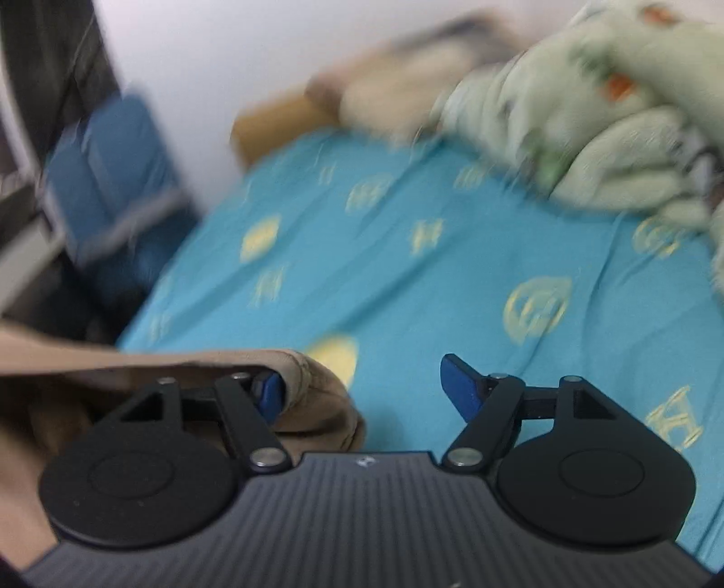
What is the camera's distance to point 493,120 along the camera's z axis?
43.5 centimetres

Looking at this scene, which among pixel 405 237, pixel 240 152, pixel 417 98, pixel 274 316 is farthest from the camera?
pixel 240 152

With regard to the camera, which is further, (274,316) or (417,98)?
(417,98)

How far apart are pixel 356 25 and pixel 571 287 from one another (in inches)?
42.21

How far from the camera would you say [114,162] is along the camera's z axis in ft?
3.448

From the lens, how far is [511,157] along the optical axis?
0.407 m

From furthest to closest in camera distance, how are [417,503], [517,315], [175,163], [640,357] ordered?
1. [175,163]
2. [517,315]
3. [640,357]
4. [417,503]

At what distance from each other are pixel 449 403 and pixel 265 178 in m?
0.788

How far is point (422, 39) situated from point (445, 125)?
44.1 cm

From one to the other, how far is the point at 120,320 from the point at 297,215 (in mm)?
671

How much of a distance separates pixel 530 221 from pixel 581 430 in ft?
1.250

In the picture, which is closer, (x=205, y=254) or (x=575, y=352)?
(x=575, y=352)

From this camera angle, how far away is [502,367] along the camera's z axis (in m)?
0.238

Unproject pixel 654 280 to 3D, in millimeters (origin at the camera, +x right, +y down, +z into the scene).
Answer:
(279, 0, 241)

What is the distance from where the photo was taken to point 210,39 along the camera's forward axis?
0.876 metres

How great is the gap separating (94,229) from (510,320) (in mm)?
1680

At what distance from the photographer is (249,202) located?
71.6 cm

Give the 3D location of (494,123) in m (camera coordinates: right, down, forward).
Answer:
(0.187, -0.232, 0.435)

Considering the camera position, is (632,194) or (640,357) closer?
(640,357)

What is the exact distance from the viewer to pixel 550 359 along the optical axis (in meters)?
0.232

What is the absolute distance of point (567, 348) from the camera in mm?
236

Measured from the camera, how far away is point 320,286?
37.4 centimetres

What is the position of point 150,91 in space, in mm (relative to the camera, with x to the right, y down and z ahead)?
(-861, -746, 963)
